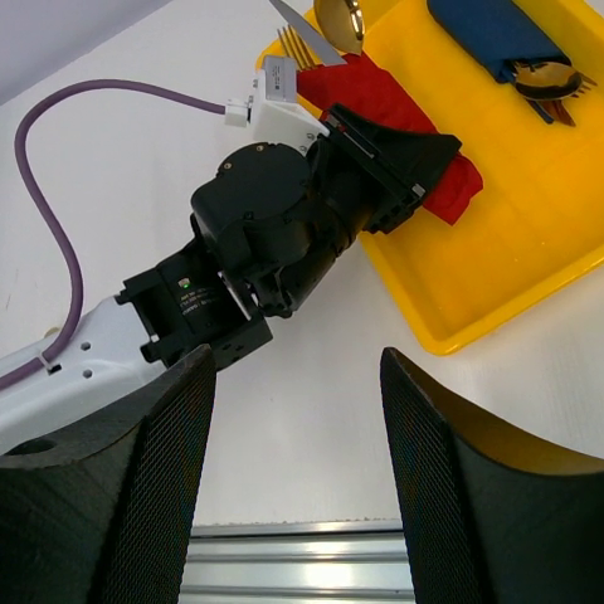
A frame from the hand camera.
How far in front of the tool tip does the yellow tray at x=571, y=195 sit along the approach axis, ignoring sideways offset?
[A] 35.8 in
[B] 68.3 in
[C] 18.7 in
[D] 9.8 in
D
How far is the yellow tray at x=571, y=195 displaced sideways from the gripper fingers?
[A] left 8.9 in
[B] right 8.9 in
B
